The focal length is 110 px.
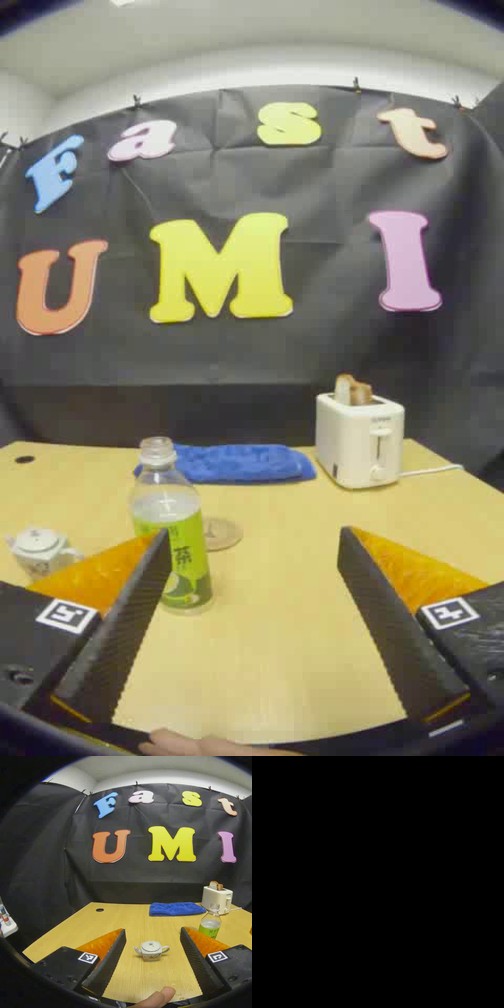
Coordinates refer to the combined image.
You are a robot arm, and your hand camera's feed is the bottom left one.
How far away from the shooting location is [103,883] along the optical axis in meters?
0.812

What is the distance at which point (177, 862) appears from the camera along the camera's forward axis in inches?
27.20

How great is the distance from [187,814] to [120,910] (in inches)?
37.18

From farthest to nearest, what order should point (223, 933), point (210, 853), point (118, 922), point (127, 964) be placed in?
point (210, 853), point (118, 922), point (223, 933), point (127, 964)

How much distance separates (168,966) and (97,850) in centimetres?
87.9

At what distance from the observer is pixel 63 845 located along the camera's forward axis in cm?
82.9

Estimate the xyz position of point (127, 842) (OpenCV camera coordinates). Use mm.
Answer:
(0, -323, 770)

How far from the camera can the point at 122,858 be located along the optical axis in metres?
0.776

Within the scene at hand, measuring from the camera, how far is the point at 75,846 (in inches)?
33.24

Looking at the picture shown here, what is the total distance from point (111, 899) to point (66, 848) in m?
0.642

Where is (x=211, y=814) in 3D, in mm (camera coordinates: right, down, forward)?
(660, -669, 562)

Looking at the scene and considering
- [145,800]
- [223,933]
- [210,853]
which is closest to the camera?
[223,933]

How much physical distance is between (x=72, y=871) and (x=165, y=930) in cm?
84.6

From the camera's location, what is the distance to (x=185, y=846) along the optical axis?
667mm

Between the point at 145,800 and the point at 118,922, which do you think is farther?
the point at 145,800

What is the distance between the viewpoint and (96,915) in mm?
599

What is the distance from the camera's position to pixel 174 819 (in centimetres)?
66.9

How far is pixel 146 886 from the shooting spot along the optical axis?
2.443 ft

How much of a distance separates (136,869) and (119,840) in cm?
28.4

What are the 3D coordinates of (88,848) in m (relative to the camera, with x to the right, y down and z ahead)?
(-0.313, -0.304, 0.838)

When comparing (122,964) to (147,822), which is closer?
(122,964)

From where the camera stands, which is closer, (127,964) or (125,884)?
(127,964)

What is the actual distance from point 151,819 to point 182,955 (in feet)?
3.098
